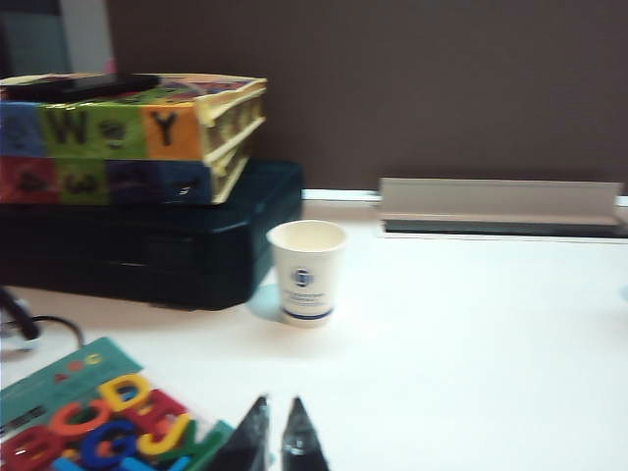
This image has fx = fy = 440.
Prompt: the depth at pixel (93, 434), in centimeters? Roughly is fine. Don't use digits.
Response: twenty-six centimetres

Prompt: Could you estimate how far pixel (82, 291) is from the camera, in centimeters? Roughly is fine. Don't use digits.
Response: forty-seven centimetres

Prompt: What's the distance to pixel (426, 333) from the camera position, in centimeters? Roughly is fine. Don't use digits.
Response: forty-two centimetres

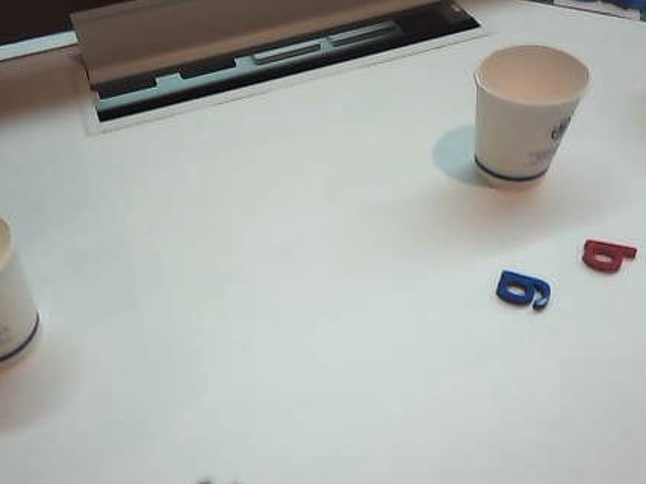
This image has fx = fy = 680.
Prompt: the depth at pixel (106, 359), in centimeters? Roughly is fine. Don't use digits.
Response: forty-two centimetres

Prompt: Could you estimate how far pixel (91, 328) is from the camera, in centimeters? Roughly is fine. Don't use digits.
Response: forty-four centimetres

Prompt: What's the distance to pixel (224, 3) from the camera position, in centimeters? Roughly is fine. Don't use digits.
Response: sixty-six centimetres

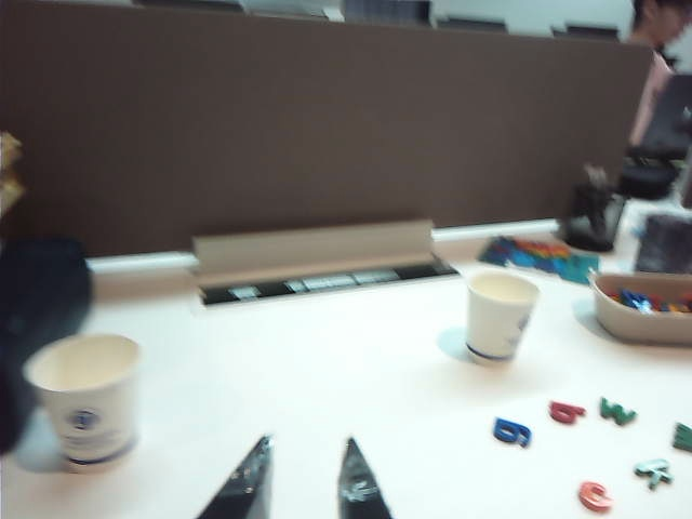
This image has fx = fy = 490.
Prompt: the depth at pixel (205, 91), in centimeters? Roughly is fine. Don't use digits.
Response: sixty-two centimetres

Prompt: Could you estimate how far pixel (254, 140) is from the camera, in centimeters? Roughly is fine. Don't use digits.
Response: sixty-six centimetres

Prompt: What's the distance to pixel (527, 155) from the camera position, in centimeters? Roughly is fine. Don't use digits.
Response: eighty-four centimetres

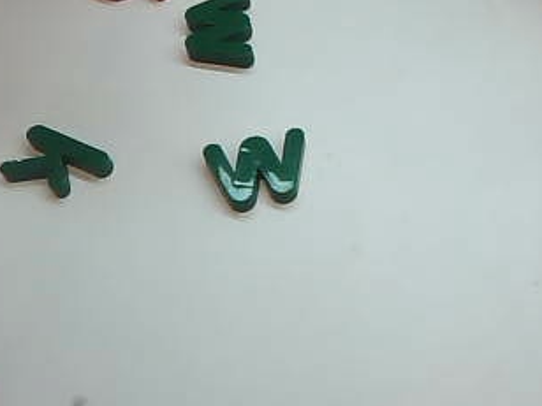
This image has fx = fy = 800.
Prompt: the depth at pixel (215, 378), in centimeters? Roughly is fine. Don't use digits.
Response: twenty-two centimetres

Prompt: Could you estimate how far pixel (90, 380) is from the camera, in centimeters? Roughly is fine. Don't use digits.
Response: twenty-three centimetres

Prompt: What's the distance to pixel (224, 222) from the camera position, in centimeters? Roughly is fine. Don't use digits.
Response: twenty-five centimetres

